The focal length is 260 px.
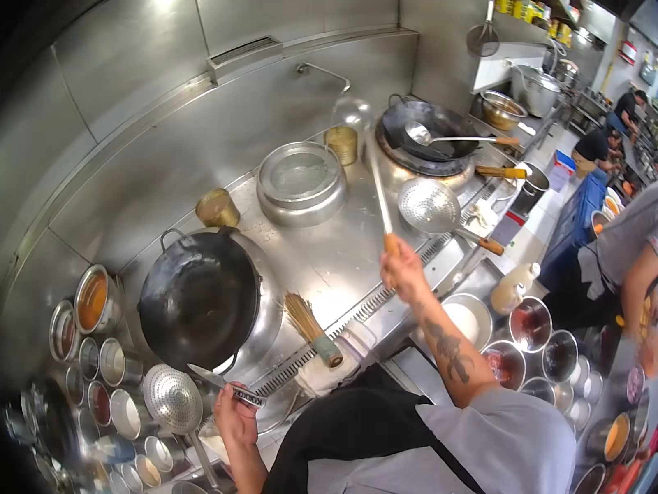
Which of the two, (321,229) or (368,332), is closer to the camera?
(368,332)

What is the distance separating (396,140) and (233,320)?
36.58 inches

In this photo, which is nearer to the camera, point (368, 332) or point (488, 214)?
point (368, 332)

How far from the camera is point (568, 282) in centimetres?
118.8

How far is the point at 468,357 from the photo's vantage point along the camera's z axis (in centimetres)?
38.1

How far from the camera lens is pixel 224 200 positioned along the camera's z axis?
0.939 meters

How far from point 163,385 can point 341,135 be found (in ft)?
4.219

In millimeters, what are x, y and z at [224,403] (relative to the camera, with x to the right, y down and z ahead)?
(-186, 268, 352)

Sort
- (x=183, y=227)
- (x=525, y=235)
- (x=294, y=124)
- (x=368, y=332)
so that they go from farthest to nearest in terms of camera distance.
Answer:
(x=525, y=235)
(x=294, y=124)
(x=183, y=227)
(x=368, y=332)

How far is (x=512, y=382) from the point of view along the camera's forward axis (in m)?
0.531

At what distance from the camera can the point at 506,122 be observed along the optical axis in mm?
1062

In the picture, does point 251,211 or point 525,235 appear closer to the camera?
point 251,211

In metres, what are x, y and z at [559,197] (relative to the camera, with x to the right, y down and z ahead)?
(2.381, -0.510, 1.788)

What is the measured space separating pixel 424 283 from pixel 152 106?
41.42 inches

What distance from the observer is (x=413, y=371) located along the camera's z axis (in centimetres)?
117.8

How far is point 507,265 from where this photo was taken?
154.2 cm

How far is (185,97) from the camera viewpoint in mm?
738

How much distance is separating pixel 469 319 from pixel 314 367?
47.2 centimetres

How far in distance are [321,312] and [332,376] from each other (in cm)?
23.0

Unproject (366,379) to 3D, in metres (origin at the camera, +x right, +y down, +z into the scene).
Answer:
(0.210, 0.798, 1.376)

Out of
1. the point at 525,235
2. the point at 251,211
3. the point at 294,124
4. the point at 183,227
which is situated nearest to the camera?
the point at 183,227

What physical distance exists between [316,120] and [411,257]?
3.543 feet

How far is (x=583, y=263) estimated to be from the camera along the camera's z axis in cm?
59.1
